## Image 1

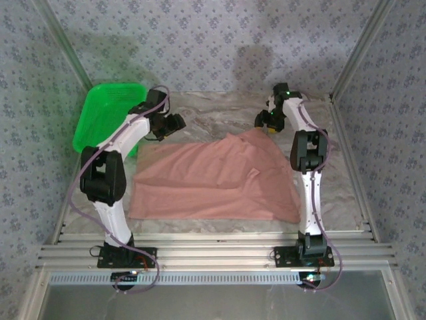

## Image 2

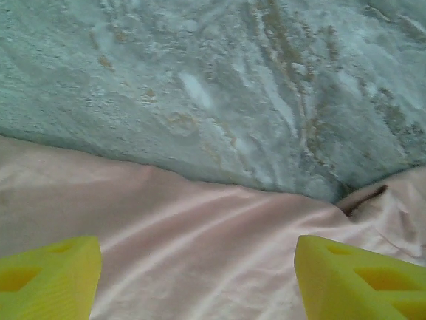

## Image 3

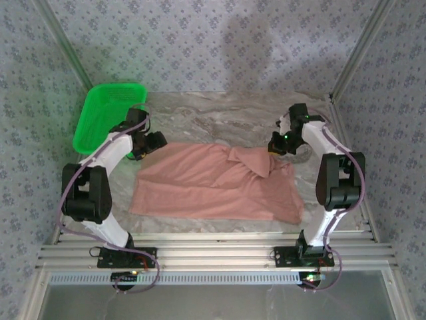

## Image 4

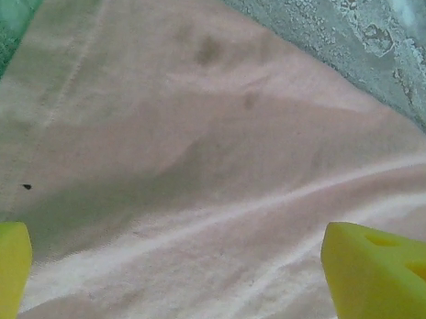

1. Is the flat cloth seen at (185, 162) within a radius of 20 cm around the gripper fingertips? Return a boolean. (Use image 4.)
true
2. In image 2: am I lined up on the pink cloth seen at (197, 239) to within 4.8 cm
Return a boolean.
false
